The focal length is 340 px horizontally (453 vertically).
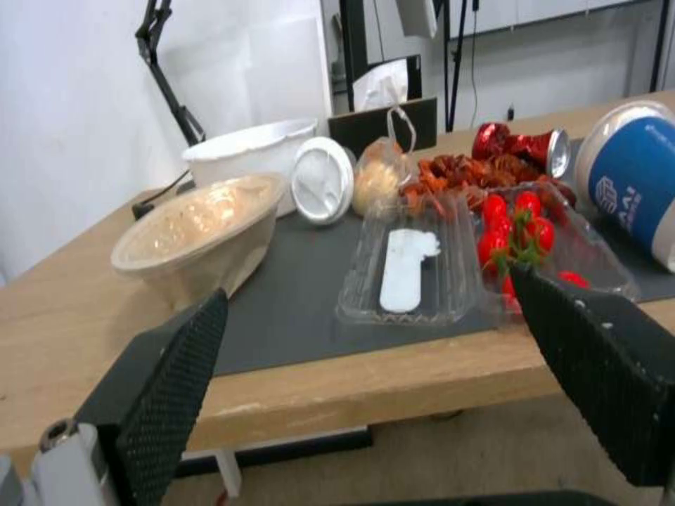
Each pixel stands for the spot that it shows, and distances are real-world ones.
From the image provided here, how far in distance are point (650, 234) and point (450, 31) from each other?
2361 millimetres

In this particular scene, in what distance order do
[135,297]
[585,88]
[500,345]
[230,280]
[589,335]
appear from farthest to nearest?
1. [585,88]
2. [135,297]
3. [230,280]
4. [500,345]
5. [589,335]

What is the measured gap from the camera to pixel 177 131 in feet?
2.59

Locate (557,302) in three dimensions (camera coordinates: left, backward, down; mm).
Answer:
(-62, -96, 9)

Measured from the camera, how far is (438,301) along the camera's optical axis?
274 mm

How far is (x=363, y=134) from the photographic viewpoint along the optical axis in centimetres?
69.1

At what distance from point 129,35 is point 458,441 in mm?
1180

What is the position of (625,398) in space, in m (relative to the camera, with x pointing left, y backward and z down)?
(-0.062, -0.073, 0.022)

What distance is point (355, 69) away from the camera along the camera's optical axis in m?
1.02

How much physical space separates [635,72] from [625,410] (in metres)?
3.66

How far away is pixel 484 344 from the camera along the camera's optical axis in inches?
9.72

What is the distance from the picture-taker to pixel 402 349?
25.7 centimetres

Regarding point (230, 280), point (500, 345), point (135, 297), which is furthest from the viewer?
point (135, 297)

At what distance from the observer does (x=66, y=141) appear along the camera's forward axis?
792 millimetres

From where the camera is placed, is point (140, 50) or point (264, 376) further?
point (140, 50)

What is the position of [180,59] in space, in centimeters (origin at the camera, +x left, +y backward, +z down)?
(34.1, -73.4, -33.0)

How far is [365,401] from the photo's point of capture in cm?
23.2

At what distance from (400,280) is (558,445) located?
0.98 m

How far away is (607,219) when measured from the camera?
1.121 ft

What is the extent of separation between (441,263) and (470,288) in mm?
67

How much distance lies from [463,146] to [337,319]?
52.3cm

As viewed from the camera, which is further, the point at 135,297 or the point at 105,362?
the point at 135,297

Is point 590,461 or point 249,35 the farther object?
point 590,461
